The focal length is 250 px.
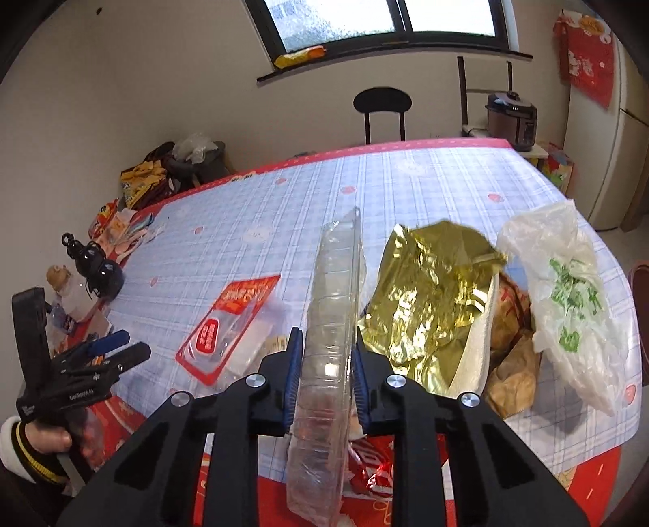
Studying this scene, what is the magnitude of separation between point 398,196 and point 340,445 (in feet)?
1.262

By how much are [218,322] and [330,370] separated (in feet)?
0.727

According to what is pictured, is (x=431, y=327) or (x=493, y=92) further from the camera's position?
(x=493, y=92)

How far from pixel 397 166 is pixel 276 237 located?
0.903ft

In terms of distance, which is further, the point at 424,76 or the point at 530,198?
the point at 424,76

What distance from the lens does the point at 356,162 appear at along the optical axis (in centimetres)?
49.9

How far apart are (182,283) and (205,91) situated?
1.166 meters

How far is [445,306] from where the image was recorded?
0.161 meters

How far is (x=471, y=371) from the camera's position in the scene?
137 millimetres

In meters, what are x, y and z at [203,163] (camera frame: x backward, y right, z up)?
(-1.040, -0.583, 0.515)

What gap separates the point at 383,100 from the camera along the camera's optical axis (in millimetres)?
799

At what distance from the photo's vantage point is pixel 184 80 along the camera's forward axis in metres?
0.888

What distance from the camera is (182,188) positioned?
105.6cm

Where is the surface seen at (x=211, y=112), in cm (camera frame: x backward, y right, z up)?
(-106.3, -61.2, 85.8)

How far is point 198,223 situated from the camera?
0.548 meters

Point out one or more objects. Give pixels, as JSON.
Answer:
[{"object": "clear plastic box", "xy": [331, 345]}]

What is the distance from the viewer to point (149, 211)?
75.8 cm
